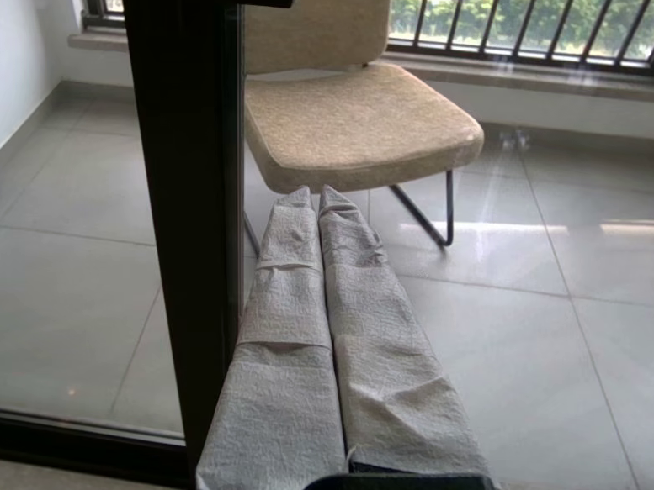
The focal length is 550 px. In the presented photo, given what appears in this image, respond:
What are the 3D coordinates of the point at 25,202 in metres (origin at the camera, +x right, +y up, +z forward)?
(-0.986, 0.136, 1.720)

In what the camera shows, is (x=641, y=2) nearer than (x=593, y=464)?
No

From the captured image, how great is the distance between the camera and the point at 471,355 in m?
1.483

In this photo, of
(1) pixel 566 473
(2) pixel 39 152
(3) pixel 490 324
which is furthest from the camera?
(2) pixel 39 152

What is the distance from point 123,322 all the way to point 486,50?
1653 millimetres

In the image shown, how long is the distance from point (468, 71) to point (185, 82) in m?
1.809

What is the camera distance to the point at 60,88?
217.1 centimetres

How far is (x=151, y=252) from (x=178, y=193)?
1157 mm

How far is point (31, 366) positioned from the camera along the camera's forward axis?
4.303ft

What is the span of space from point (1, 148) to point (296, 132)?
111.5cm

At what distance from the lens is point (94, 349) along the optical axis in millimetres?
1370

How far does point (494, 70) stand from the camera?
209.4cm

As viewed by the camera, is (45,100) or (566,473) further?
(45,100)

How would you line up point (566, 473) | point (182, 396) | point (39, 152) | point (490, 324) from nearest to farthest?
point (182, 396) < point (566, 473) < point (490, 324) < point (39, 152)

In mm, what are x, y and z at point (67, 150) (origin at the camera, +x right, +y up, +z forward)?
(-942, 342, 1928)

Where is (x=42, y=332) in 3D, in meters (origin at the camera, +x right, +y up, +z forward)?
(-0.748, -0.234, 1.388)

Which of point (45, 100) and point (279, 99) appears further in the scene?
point (45, 100)

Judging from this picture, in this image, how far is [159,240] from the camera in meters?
0.587

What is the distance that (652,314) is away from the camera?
1637mm

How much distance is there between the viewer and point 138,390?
51.35 inches

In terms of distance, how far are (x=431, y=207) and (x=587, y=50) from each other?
35.12 inches

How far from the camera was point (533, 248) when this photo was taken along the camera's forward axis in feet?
5.885

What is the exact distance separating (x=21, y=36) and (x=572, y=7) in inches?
78.07
